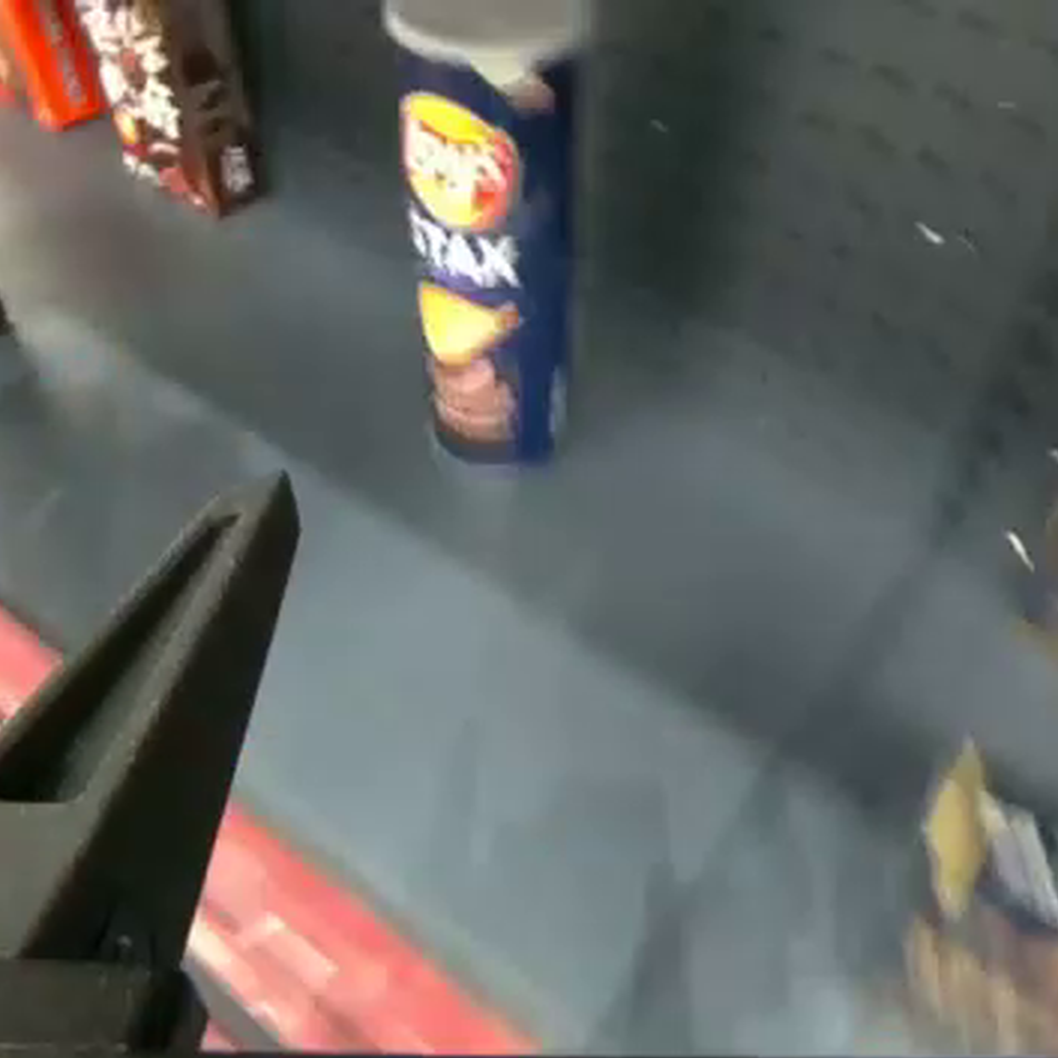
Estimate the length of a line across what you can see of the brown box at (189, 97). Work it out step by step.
True span ≈ 8.0 cm
Edges: (114, 116), (242, 84)
Apparent span = sqrt((242 - 114)^2 + (116 - 84)^2) = 132 px
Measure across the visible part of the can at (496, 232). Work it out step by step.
True span ≈ 6.1 cm
Edges: (412, 232), (570, 232)
Apparent span = 570 - 412 = 158 px
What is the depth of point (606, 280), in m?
0.499
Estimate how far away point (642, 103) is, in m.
0.415
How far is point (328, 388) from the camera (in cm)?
49.6
